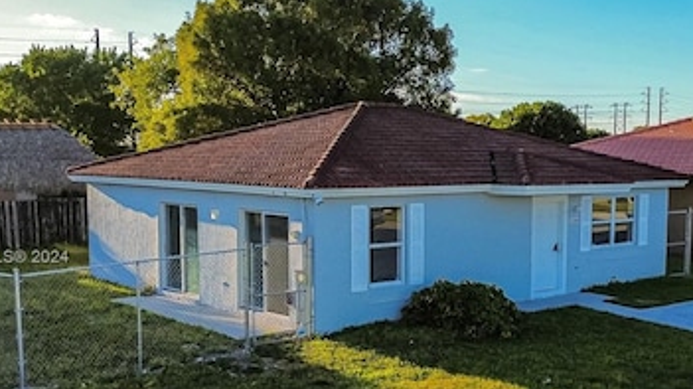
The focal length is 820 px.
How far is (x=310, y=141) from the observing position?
54.2ft

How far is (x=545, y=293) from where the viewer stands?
1688 centimetres

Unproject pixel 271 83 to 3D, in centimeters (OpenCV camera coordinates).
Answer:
(-274, -411, 3165)

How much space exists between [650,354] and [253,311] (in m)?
6.94

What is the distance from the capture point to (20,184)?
30600 mm

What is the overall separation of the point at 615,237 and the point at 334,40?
53.1 ft

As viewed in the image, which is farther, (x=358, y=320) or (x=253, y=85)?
(x=253, y=85)

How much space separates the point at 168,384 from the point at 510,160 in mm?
9146

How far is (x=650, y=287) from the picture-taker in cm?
1787

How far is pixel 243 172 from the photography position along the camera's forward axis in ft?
50.4

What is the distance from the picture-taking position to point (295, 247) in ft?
45.5

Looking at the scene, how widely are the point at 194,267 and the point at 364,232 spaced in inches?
176

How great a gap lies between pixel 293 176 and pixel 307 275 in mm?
1738

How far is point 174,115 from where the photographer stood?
106ft

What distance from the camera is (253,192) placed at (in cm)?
1453

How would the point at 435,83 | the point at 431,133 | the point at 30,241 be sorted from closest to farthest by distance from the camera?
the point at 431,133 < the point at 30,241 < the point at 435,83

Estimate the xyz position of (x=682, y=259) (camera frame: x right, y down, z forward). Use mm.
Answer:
(9678, 1847, 22552)

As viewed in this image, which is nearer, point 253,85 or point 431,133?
point 431,133

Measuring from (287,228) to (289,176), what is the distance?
91 centimetres

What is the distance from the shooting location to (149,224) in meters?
18.1

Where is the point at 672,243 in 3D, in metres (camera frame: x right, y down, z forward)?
(9.50, 1.41, 22.88)

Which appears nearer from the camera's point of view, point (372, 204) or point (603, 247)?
point (372, 204)

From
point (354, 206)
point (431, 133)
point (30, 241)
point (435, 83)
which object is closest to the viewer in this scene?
point (354, 206)
